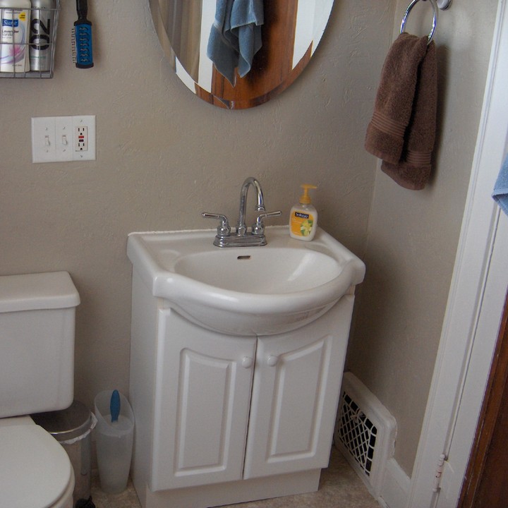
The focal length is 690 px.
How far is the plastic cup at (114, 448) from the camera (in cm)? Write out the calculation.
Endpoints: (114, 389), (114, 493)
Physical span ≈ 31.2 cm
Span in the image = 493 − 389 = 104 px
Depth = focal length × physical span / span in the image = 690 × 31.2 / 104 = 207.0 cm
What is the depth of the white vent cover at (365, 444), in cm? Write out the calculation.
Endpoints: (347, 372), (380, 500)
Physical span ≈ 41.7 cm
Span in the image = √((380 − 347)² + (500 − 372)²) = 132 px
Depth = focal length × physical span / span in the image = 690 × 41.7 / 132 = 218.0 cm
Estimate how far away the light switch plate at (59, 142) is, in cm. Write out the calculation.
Endpoints: (30, 139), (96, 139)
Physical span ≈ 17.2 cm
Span in the image = 96 − 30 = 66 px
Depth = focal length × physical span / span in the image = 690 × 17.2 / 66 = 179.8 cm
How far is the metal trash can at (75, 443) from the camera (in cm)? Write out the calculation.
Endpoints: (44, 412), (88, 499)
Physical span ≈ 27.9 cm
Span in the image = √((88 − 44)² + (499 − 412)²) = 97 px
Depth = focal length × physical span / span in the image = 690 × 27.9 / 97 = 198.5 cm
